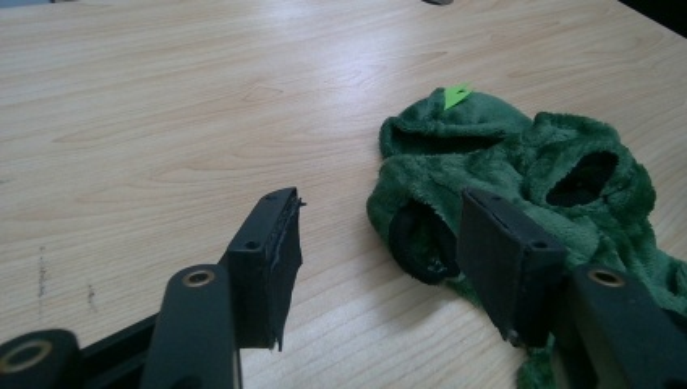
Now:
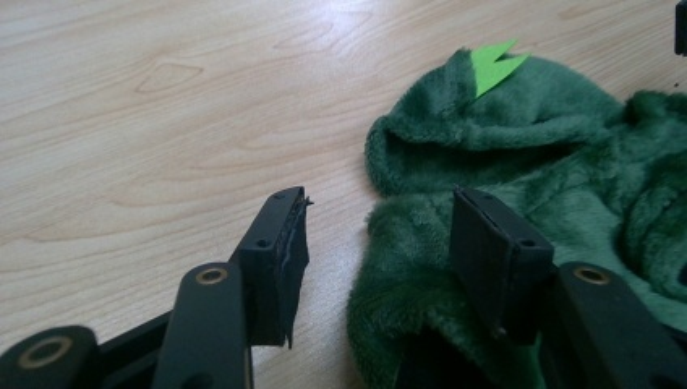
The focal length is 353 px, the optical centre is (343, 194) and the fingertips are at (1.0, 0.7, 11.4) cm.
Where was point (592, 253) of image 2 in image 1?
[504, 190]
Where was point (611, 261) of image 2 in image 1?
[515, 194]
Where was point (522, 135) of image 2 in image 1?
[467, 128]
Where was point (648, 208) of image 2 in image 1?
[536, 168]
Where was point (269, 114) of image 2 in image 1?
[321, 117]
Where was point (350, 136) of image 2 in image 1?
[369, 132]
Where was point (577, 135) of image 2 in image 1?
[501, 133]
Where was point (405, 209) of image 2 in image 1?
[401, 161]
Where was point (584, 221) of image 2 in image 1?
[502, 175]
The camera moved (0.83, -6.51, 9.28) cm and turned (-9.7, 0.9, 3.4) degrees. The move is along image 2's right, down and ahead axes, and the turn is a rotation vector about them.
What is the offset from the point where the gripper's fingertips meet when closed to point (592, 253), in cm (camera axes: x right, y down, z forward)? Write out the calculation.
Match in image 1: (504, 190)
Lens distortion: small
With the camera's turn undone = (504, 190) rotated by (9.7, -0.9, -3.4) degrees = (498, 120)
Shift in y = 120 - 253 = -133 px
Pixels from centre = 120 - 194 = -74 px
Depth = (focal length * move down - pixels from centre * move ahead) / shift = (353 * (-6.51) - (-74) * 9.28) / (-133) = (-2298.03 - (-686.72)) / (-133) = -1611.31 / (-133) = 12.1 cm
Right of the camera = (x - centre x) * depth / focal length = (592 - 343) * 12.1 / 353 = 8.5 cm
Down from the camera = (y - centre y) * depth / focal length = (253 - 194) * 12.1 / 353 = 2.0 cm
From the fingertips = (right, down, depth) - fingertips = (8.5, 2.0, 12.1) - (1.0, 0.7, 11.4) = (7.5, 1.3, 0.7) cm
Between the fingers? no
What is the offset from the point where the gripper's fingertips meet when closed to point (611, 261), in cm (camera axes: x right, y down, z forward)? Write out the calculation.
Match in image 1: (515, 194)
Lens distortion: small
With the camera's turn undone = (515, 194) rotated by (9.7, -0.9, -3.4) degrees = (509, 124)
Shift in y = 124 - 261 = -137 px
Pixels from centre = 124 - 194 = -70 px
Depth = (focal length * move down - pixels from centre * move ahead) / shift = (353 * (-6.51) - (-70) * 9.28) / (-137) = (-2298.03 - (-649.6)) / (-137) = -1648.43 / (-137) = 12.0 cm
Right of the camera = (x - centre x) * depth / focal length = (611 - 343) * 12.0 / 353 = 9.1 cm
Down from the camera = (y - centre y) * depth / focal length = (261 - 194) * 12.0 / 353 = 2.3 cm
From the fingertips = (right, down, depth) - fingertips = (9.1, 2.3, 12.0) - (1.0, 0.7, 11.4) = (8.1, 1.6, 0.6) cm
Between the fingers? no
